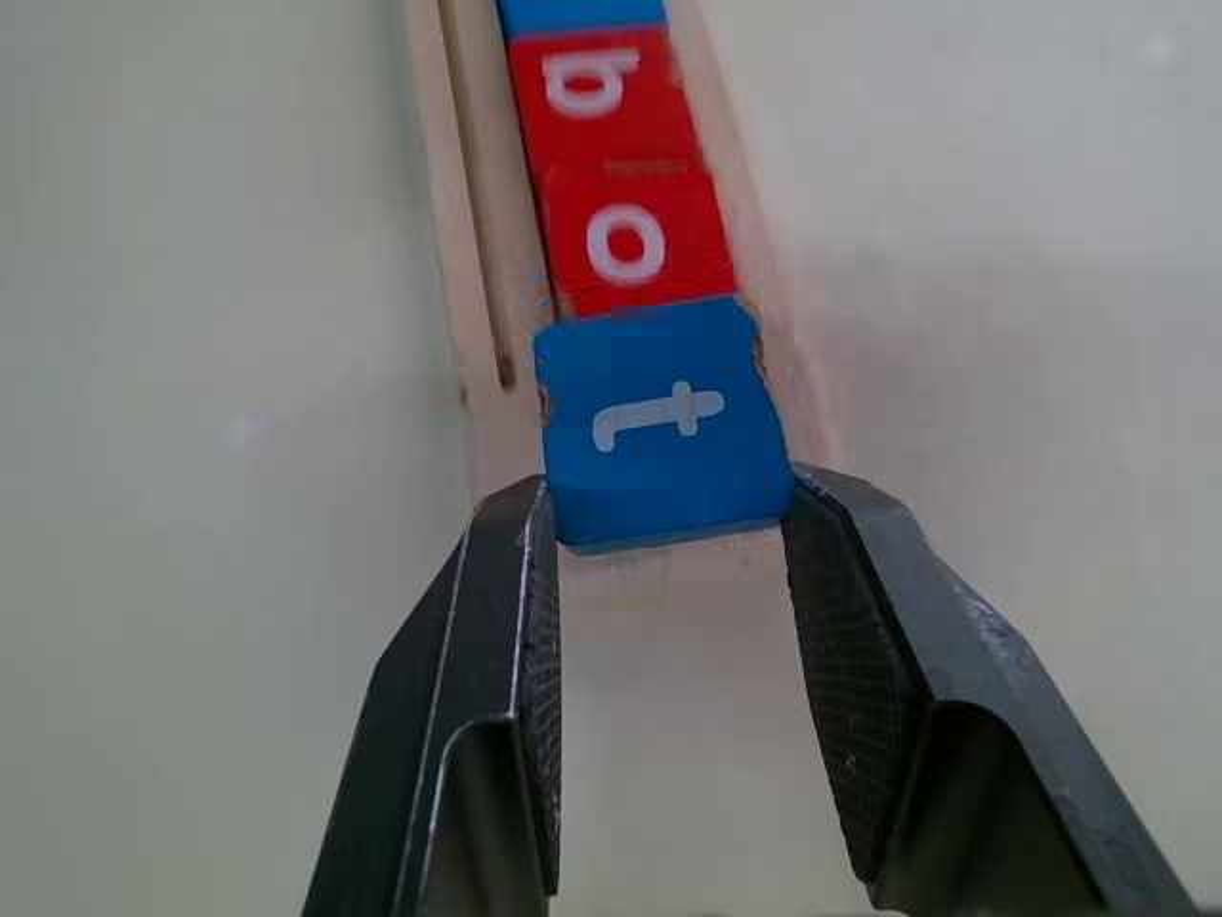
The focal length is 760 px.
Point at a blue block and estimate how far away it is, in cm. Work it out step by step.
Position in the image: (663, 440)
Endpoints: (641, 310), (681, 540)
Size in the image = sqrt((681 - 641)^2 + (540 - 310)^2) = 233 px
Actual size ≈ 3.3 cm
Distance from the camera = focal length * actual size / size in the image = 760 * 3.3 / 233 = 10.8 cm
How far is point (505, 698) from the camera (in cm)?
6.0
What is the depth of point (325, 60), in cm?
15.5
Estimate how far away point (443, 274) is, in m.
0.14
